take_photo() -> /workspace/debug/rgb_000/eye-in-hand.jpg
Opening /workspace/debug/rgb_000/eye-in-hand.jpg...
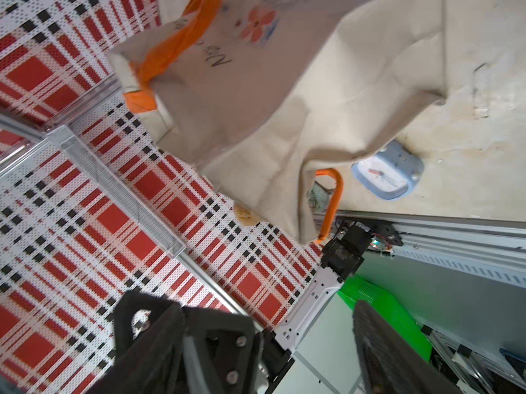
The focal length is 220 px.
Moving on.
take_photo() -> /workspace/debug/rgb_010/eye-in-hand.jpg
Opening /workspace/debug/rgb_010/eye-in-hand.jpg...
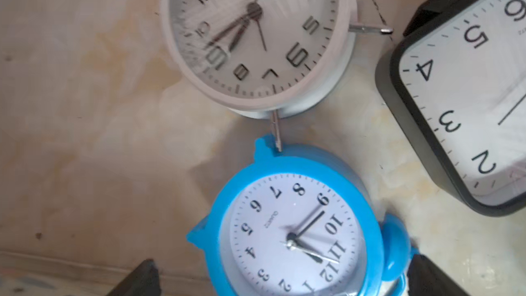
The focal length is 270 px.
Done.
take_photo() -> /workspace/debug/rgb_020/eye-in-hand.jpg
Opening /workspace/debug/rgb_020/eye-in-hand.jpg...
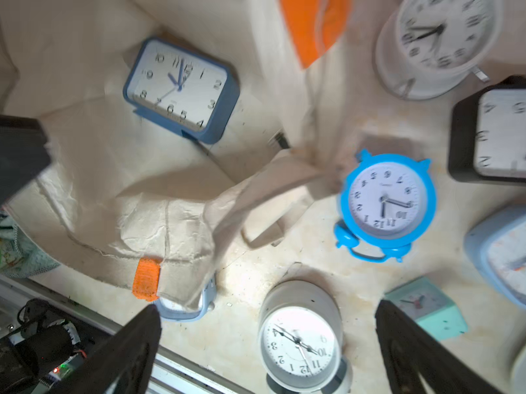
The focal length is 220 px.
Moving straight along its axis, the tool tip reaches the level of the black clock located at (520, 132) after 7.1 inches.
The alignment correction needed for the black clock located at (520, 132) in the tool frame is 10.9 inches to the right and 1.4 inches up.
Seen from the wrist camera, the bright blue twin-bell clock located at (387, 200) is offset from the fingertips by 5.8 inches to the right.
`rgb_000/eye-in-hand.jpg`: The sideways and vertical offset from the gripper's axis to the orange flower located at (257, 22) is 0.3 inches to the left and 5.0 inches up.
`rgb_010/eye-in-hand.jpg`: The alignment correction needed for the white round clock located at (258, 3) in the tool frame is 0.5 inches to the left and 2.9 inches up.
